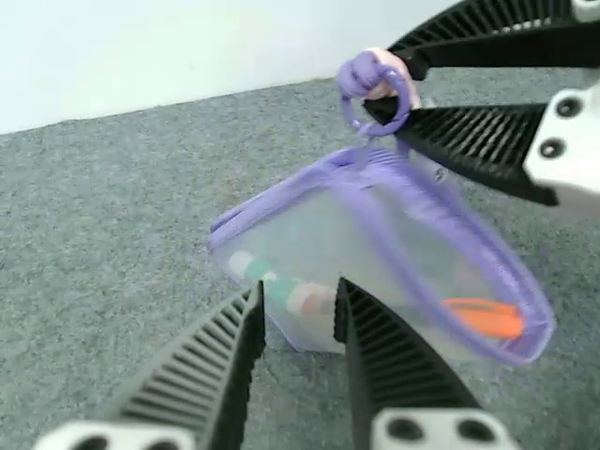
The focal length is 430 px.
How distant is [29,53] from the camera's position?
0.423 m

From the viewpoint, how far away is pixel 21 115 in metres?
0.424

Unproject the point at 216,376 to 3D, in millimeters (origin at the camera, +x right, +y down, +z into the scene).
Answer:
(-16, 33, 90)

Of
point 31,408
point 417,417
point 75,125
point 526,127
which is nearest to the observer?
point 417,417

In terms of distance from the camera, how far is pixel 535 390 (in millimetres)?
318

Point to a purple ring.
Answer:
[375,97]

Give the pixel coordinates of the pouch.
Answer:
(375,234)

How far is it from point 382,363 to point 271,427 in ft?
0.767

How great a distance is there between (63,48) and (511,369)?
1.642ft

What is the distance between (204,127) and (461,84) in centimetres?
28.7

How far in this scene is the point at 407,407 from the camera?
82 mm

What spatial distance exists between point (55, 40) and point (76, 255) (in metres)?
0.227

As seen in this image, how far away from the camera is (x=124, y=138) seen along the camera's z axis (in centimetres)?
41.0

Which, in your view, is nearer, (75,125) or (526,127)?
(526,127)

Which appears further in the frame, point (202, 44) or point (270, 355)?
point (202, 44)

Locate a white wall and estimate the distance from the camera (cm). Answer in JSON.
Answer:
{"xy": [140, 47], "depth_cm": 44.2}

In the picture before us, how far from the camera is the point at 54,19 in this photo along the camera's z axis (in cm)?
41.9

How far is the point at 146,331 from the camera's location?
12.86 inches

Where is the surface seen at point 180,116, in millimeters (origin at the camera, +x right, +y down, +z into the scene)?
(-112, -104, 425)

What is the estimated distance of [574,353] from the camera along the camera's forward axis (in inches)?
13.42
